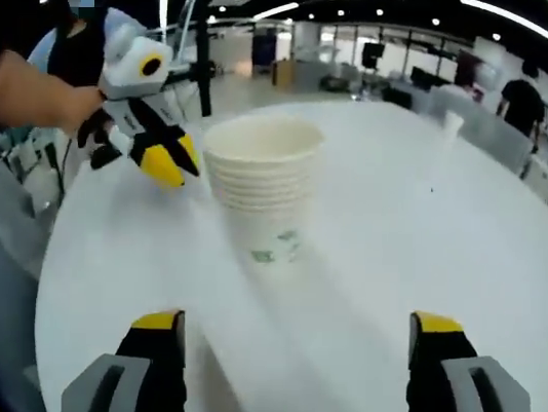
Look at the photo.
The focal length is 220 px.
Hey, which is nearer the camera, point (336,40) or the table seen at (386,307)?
table seen at (386,307)
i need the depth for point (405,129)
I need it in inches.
20.8
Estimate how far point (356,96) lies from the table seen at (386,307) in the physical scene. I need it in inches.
221.5
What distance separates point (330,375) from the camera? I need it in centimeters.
11.2
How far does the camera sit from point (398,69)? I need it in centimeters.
408.1
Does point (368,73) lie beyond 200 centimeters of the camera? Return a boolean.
true
